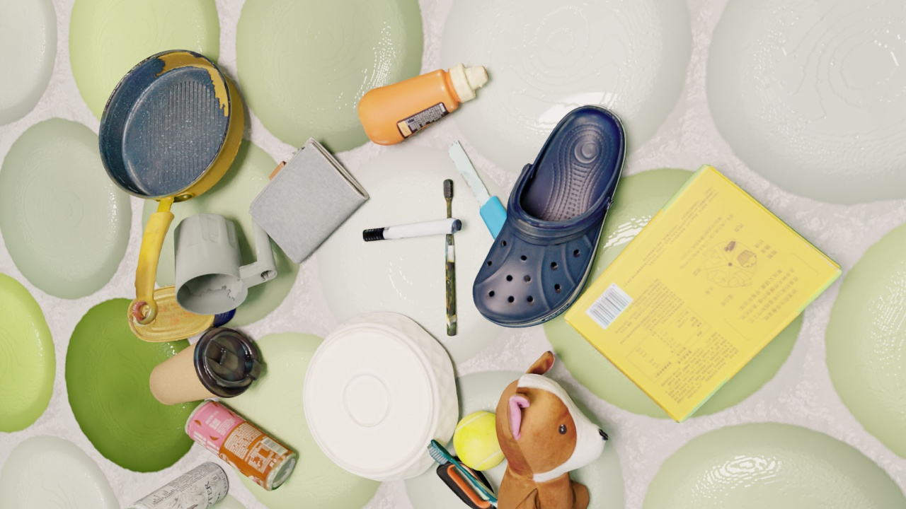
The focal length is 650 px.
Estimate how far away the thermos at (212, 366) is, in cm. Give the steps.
Edge pixels: (161, 403), (252, 340)
Physical span across the view ≈ 14.6 cm
Span in pixels = √((252 - 161)² + (403 - 340)²) = 111 px
Distance from the camera = focal length · physical span / span in pixels = 650 · 14.6 / 111 = 85.5 cm
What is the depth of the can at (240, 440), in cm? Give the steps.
Edge pixels: (192, 412), (289, 477)
Physical span across the view ≈ 15.6 cm
Span in pixels = √((289 - 192)² + (477 - 412)²) = 117 px
Distance from the camera = focal length · physical span / span in pixels = 650 · 15.6 / 117 = 86.7 cm
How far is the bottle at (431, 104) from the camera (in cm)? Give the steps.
Edge pixels: (360, 123), (489, 80)
Physical span across the view ≈ 15.2 cm
Span in pixels = √((489 - 360)² + (123 - 80)²) = 136 px
Distance from the camera = focal length · physical span / span in pixels = 650 · 15.2 / 136 = 72.6 cm
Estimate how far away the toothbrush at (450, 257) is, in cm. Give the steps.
Edge pixels: (447, 179), (452, 336)
Physical span across the view ≈ 18.4 cm
Span in pixels = √((452 - 447)² + (336 - 179)²) = 157 px
Distance from the camera = focal length · physical span / span in pixels = 650 · 18.4 / 157 = 76.2 cm
